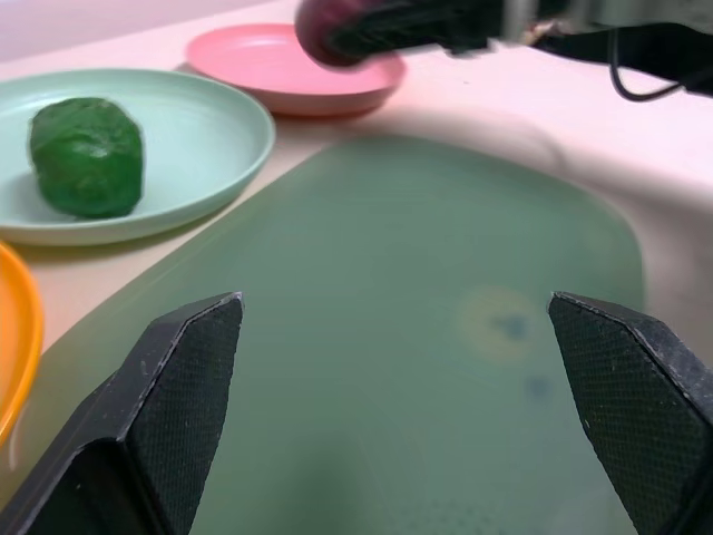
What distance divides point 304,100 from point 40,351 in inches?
9.33

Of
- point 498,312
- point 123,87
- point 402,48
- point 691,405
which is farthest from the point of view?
point 123,87

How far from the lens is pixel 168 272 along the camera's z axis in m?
0.204

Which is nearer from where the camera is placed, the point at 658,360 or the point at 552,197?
the point at 658,360

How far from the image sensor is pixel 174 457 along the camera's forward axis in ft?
0.218

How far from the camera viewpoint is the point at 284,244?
228 mm

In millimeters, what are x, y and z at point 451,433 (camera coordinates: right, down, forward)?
(34, 59, 157)

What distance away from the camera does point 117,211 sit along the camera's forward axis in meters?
0.219

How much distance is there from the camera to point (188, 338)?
7.4cm

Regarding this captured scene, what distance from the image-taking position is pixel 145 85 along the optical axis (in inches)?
12.67

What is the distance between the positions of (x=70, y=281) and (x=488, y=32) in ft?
0.818

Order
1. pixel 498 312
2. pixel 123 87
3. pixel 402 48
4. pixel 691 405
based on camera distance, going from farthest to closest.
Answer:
1. pixel 123 87
2. pixel 402 48
3. pixel 498 312
4. pixel 691 405

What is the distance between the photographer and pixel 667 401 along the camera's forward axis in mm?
63

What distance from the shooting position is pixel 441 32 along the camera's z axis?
0.248 metres

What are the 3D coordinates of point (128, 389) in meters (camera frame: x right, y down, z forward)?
(-0.032, 0.017, 0.062)

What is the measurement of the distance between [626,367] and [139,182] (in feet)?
0.733

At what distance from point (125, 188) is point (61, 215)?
39 millimetres

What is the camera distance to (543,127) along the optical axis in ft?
1.245

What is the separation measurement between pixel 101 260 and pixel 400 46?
8.08 inches

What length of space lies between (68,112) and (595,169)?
0.338 meters

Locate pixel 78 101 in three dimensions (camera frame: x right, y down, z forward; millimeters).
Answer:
(-133, -80, 207)

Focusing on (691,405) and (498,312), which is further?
(498,312)

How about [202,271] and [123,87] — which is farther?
[123,87]
